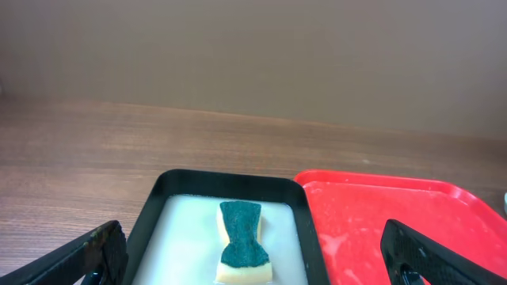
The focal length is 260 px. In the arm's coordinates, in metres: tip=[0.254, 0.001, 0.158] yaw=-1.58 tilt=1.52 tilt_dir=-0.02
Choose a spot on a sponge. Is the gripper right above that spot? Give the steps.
Sponge: at (245, 267)
Going straight down, the gripper lands: below the picture
Gap right in the picture ≈ 0.010 m
Gap up in the picture ≈ 0.085 m
Picture right, in the arm's axes = (cos(yaw), sin(yaw)) = (cos(-1.58), sin(-1.58)) = (-0.009, -1.000)
Picture up, in the arm's axes = (-sin(yaw), cos(yaw)) = (1.000, -0.009)
Move = gap right * picture right + gap up * picture up = 0.010 * (-0.009, -1.000) + 0.085 * (1.000, -0.009) = (0.085, -0.011) m
Target = tip + move = (0.254, 0.001) + (0.085, -0.011) = (0.339, -0.010) m
Distance to move = sqrt(0.085^2 + (-0.011)^2) = 0.086 m
Lined up (within 0.02 m)? 0.086 >= 0.02, so no
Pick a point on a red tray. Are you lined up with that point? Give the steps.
Red tray: at (354, 199)
Going straight down, the gripper lands: below the picture
Gap right in the picture ≈ 0.172 m
Gap up in the picture ≈ 0.228 m
Picture right, in the arm's axes = (cos(yaw), sin(yaw)) = (cos(-1.58), sin(-1.58)) = (-0.009, -1.000)
Picture up, in the arm's axes = (-sin(yaw), cos(yaw)) = (1.000, -0.009)
Move = gap right * picture right + gap up * picture up = 0.172 * (-0.009, -1.000) + 0.228 * (1.000, -0.009) = (0.226, -0.174) m
Target = tip + move = (0.254, 0.001) + (0.226, -0.174) = (0.480, -0.173) m
Distance to move = sqrt(0.226^2 + (-0.174)^2) = 0.285 m
Lined up (within 0.02 m)? 0.285 >= 0.02, so no
